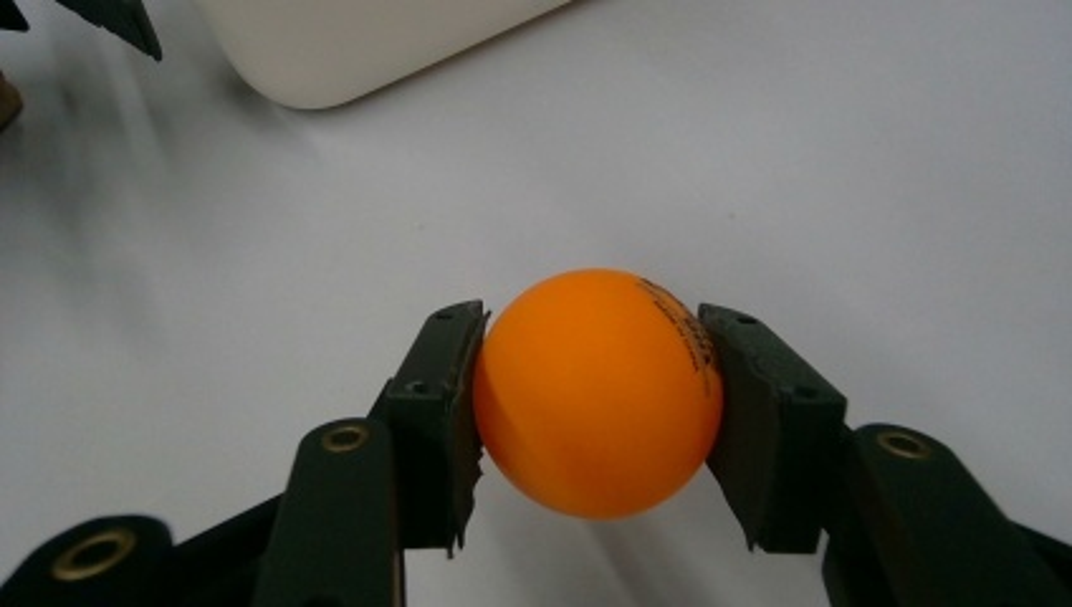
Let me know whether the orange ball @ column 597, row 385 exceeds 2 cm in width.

Yes.

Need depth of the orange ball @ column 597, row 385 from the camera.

Approx. 2.9 in.

